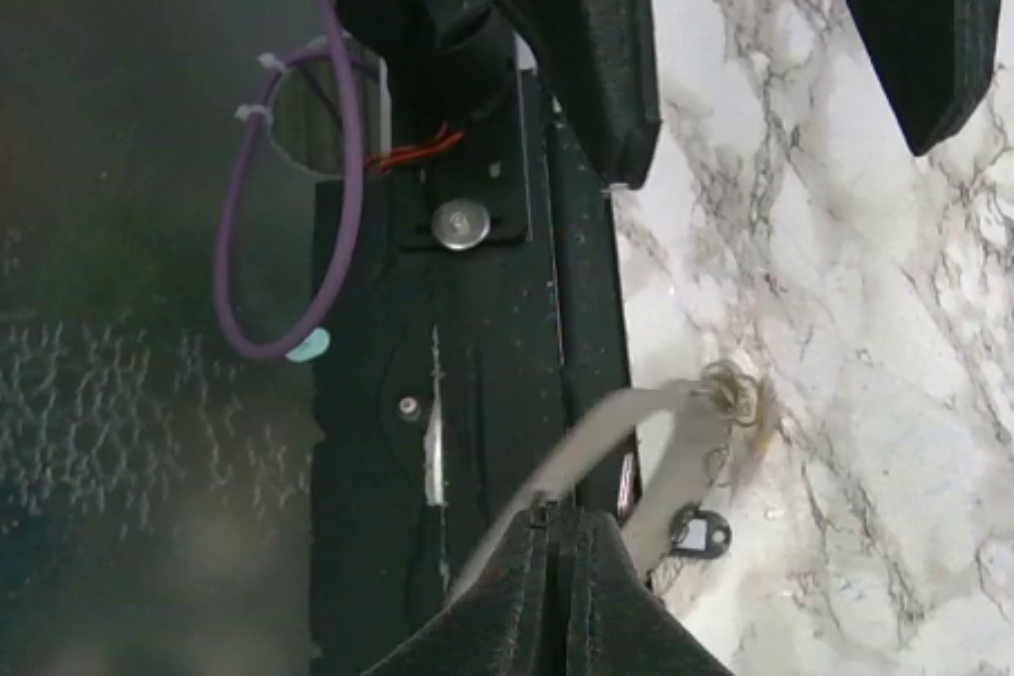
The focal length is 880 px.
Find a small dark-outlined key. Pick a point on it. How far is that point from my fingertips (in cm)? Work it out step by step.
Where the fingertips would meet: pixel (574, 529), depth ≈ 14.9 cm
Small dark-outlined key: pixel (703, 531), depth ≈ 40.3 cm
Forward = object depth - fingertip depth = 40.3 - 14.9 = 25.4 cm
Right of the fingertips ≈ 4.9 cm
Down from the fingertips ≈ 3.5 cm
Total distance = √(forward² + right² + down²) = √(25.4² + 4.9² + 3.5²) = 26.1 cm
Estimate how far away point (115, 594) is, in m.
0.404
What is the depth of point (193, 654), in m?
0.394
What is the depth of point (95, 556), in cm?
41.1
